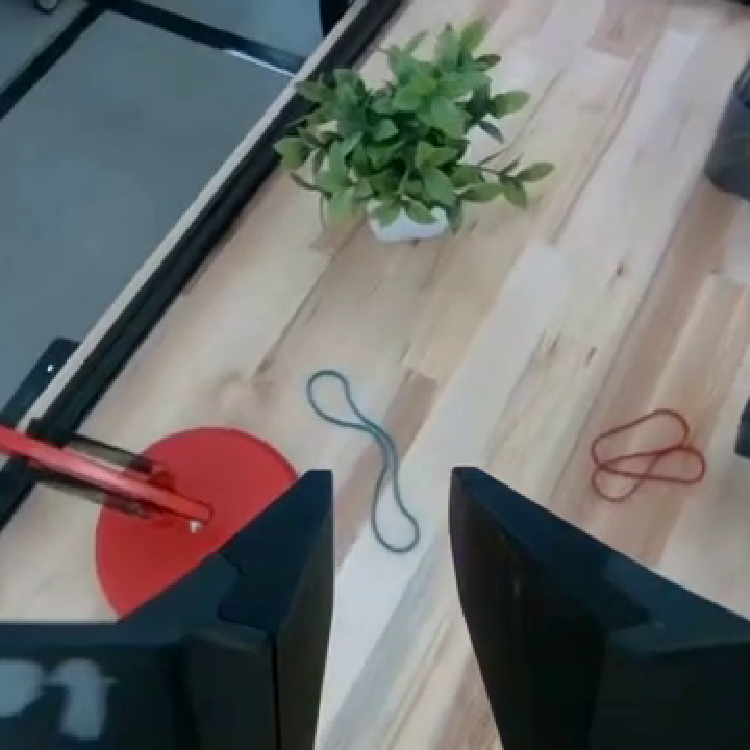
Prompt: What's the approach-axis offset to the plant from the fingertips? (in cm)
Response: 37.7 cm

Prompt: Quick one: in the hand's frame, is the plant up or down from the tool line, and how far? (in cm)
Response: Up: 5.2 cm

